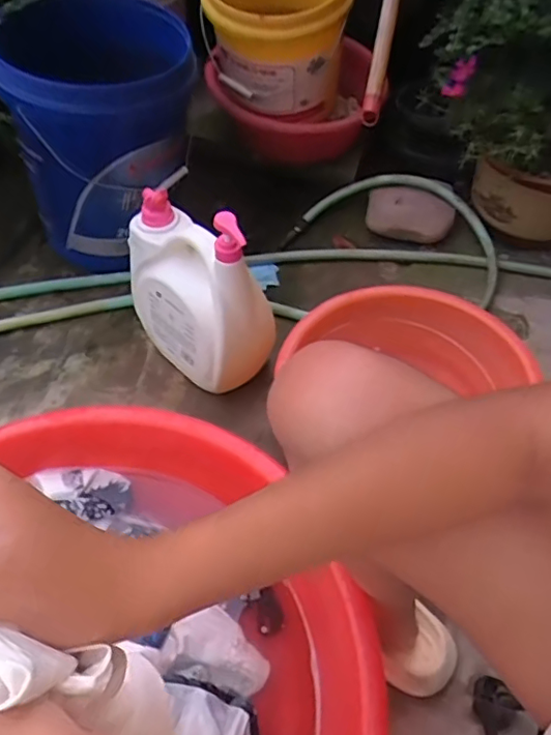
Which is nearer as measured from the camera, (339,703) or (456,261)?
(339,703)

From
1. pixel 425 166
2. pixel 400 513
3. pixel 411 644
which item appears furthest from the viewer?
pixel 425 166

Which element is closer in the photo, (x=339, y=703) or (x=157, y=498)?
(x=339, y=703)

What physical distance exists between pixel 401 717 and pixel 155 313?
637 mm

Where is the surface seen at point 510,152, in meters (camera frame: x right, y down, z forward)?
(0.375, -0.343, 0.927)

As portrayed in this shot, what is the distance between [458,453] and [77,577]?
192 mm

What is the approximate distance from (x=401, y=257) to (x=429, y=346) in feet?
0.81

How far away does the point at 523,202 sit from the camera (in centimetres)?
98.8

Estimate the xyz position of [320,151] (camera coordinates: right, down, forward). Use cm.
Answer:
(9.2, -43.9, 117.8)

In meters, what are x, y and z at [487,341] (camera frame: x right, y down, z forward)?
(0.326, -0.041, 0.893)

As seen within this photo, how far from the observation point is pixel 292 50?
1.01 m

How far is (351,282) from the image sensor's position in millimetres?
1118

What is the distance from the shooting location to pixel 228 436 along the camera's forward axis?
66.7 cm

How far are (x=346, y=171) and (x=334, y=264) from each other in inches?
9.00

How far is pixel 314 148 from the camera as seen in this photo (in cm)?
120.1

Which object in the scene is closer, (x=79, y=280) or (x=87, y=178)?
(x=87, y=178)

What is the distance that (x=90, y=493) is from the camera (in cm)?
70.6

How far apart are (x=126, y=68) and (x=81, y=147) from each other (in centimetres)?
31.4

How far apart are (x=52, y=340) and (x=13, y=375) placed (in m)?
0.10

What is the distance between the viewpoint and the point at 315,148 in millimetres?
1199

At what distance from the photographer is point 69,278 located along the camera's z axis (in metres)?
1.06

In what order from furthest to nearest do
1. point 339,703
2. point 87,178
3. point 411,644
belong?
point 87,178 → point 411,644 → point 339,703

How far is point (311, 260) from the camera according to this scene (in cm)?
109.8
